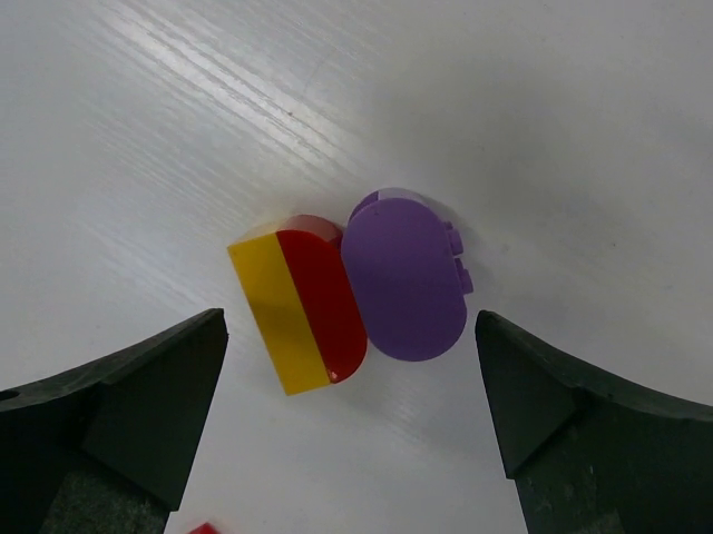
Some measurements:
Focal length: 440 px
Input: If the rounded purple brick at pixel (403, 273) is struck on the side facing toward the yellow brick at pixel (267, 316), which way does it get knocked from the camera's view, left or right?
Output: Right.
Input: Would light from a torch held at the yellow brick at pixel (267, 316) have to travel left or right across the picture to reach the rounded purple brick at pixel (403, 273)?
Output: Right.
